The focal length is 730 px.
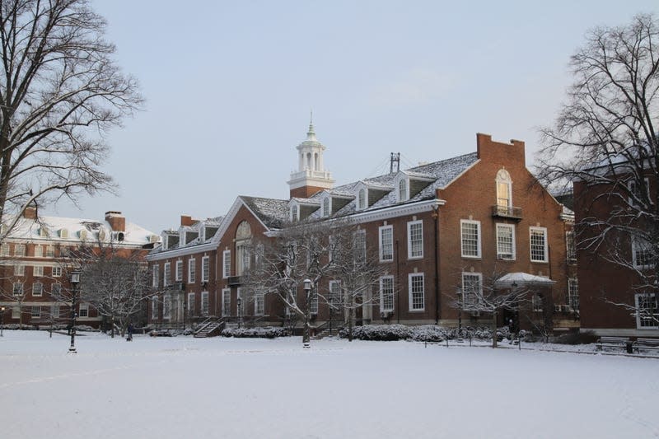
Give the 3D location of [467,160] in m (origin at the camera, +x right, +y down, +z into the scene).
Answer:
(8.71, -3.75, 45.88)

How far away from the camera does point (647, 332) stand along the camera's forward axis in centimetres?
3278

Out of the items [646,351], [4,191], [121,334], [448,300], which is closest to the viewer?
[4,191]

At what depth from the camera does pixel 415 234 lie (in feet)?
145

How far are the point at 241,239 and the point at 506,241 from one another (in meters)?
22.8

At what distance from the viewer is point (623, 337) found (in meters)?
33.0

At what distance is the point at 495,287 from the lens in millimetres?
39250

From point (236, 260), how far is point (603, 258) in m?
33.8

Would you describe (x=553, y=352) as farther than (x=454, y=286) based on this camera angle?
No

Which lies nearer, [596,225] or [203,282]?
[596,225]

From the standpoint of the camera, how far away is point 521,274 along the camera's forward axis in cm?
4200

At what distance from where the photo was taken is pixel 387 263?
45.6 meters

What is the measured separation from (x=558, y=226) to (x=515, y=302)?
8.70 metres

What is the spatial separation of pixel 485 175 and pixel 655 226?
17.9 meters

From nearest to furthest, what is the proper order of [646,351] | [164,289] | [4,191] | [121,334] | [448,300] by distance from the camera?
[4,191] → [646,351] → [448,300] → [121,334] → [164,289]

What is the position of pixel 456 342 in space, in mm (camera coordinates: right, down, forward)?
(6577, 6342, 37531)

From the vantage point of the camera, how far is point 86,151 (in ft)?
80.3

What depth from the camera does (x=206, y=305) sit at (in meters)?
65.0

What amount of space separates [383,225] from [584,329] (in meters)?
14.7

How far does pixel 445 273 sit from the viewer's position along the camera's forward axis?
1668 inches

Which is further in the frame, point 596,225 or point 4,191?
point 596,225

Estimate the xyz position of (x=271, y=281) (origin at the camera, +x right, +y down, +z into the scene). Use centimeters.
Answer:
(-349, 371, 4359)

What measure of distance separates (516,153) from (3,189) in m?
33.4
